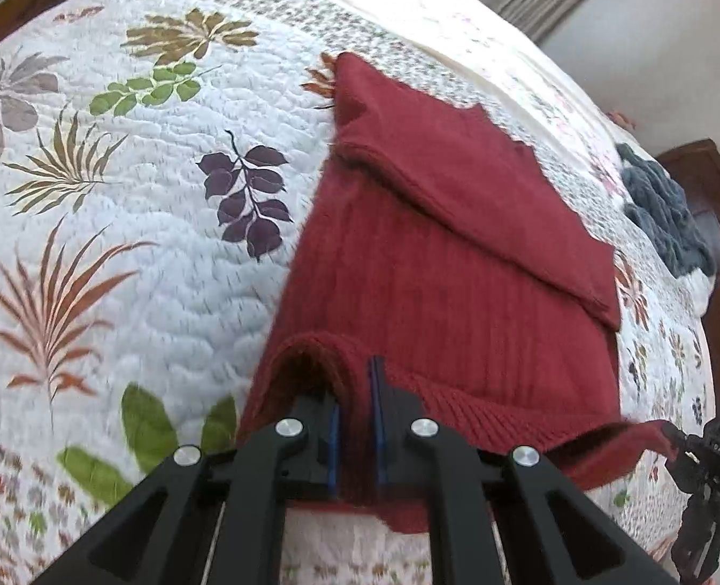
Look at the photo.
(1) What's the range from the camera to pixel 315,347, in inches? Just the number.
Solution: 4.4
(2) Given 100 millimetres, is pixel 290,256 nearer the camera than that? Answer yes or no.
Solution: No.
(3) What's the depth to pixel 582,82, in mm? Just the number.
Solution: 1263
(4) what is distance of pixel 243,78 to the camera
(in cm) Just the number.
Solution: 21.5
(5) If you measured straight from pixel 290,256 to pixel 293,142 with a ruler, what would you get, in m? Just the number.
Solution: 0.099
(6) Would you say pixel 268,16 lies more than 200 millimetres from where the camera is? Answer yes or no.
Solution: Yes.
